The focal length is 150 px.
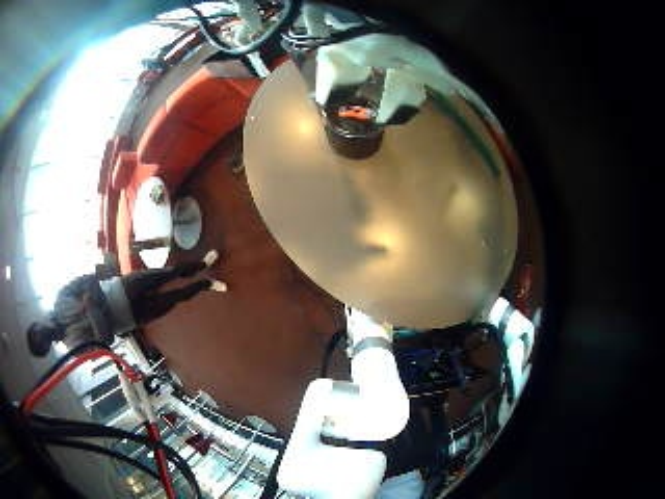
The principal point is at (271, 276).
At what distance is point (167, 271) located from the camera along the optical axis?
1.075m

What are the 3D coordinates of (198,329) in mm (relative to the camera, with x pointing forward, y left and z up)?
(1940, 967, -717)

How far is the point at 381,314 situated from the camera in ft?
1.011

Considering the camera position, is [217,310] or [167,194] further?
[217,310]

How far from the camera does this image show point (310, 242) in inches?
13.47

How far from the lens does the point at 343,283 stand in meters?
0.333

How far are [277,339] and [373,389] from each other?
1.296 metres

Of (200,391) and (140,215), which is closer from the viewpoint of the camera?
(140,215)

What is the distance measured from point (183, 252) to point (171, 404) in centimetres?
389.9

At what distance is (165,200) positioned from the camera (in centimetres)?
106.0

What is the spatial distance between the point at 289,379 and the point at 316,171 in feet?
5.837

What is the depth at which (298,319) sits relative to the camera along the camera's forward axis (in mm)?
1248

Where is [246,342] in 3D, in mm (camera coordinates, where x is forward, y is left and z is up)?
(1582, 251, -699)

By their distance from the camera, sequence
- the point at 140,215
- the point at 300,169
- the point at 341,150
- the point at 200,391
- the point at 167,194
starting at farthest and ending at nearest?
the point at 200,391 > the point at 140,215 > the point at 167,194 > the point at 300,169 > the point at 341,150

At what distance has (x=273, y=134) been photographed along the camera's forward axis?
0.304 m

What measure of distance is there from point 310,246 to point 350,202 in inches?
5.06

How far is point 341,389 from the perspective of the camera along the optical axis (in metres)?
0.186

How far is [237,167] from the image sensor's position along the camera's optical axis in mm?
1154

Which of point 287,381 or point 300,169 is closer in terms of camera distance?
point 300,169

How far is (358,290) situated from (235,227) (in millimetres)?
1189

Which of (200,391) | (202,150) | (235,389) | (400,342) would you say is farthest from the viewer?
(200,391)

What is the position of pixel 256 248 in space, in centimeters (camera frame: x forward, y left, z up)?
(126.1, 10.7, 23.4)

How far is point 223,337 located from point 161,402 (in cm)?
325.7
